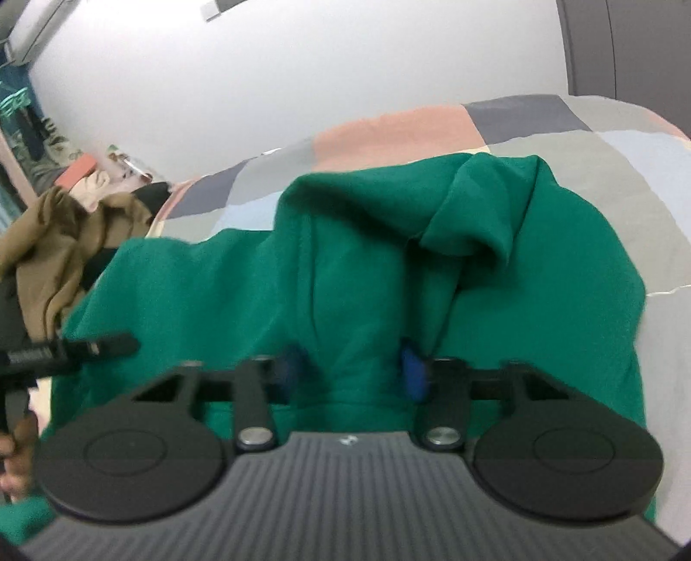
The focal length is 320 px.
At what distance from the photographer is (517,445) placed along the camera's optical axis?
5.0 centimetres

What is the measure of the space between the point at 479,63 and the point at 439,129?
3.887 ft

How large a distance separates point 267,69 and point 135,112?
2.952 feet

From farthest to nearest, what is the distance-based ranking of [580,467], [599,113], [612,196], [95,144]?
[95,144] → [599,113] → [612,196] → [580,467]

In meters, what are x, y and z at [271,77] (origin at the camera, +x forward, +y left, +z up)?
(1.348, 0.387, 0.965)

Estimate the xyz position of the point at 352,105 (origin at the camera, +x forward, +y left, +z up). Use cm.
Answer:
(143.9, -1.5, 81.9)

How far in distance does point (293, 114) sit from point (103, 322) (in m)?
1.55

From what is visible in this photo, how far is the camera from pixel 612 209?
0.23 m

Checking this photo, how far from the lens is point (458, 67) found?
123.9 cm

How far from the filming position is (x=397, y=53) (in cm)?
123.2

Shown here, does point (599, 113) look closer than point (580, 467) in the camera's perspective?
No

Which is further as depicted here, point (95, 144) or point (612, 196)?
point (95, 144)

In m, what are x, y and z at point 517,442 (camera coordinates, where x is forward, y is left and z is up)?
(0.051, -0.033, -0.034)

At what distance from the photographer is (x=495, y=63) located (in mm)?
1184

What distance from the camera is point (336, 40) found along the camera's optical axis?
1.21 m

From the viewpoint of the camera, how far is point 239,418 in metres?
0.06

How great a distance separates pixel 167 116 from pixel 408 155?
1.71 meters

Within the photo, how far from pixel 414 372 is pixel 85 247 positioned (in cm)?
68.1

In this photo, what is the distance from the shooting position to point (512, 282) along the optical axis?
155mm

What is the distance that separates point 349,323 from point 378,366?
2.1 cm

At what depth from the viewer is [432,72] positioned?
1.27 metres

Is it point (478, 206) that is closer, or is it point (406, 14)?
point (478, 206)

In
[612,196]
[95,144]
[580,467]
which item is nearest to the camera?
[580,467]
